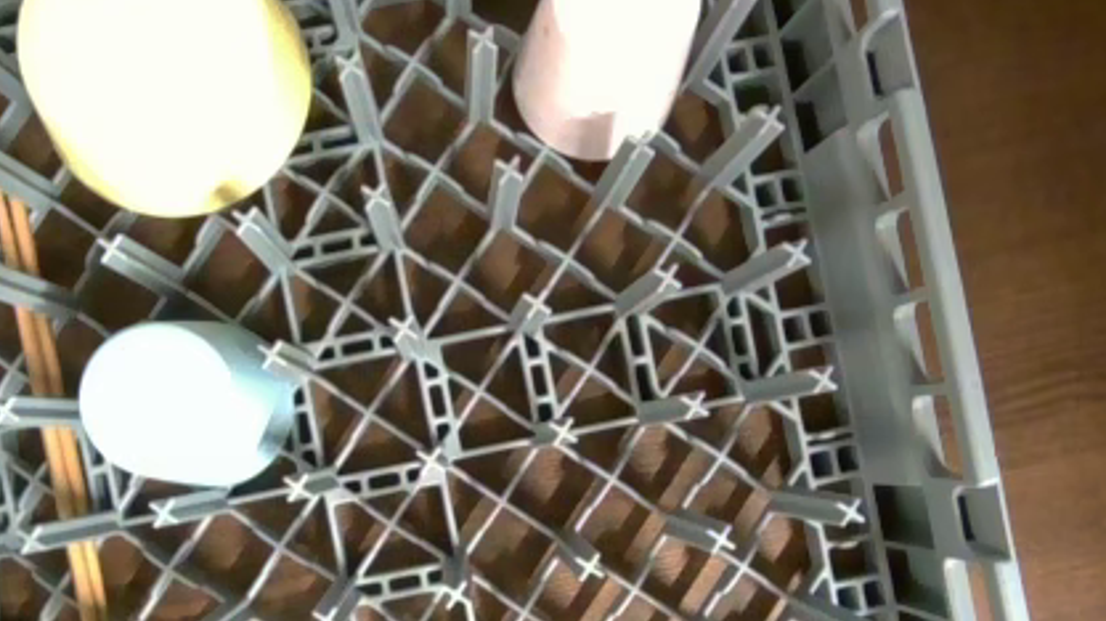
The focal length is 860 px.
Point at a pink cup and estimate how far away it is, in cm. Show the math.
Location: (606, 49)
Opposite edges: (533, 21), (682, 71)
Size in the image = √((682 - 533)² + (71 - 21)²) = 157 px
Actual size ≈ 6.2 cm
Distance = focal length · actual size / size in the image = 860 · 6.2 / 157 = 34.0 cm
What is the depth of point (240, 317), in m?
0.423
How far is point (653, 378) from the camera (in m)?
0.423
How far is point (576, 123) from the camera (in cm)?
37.9
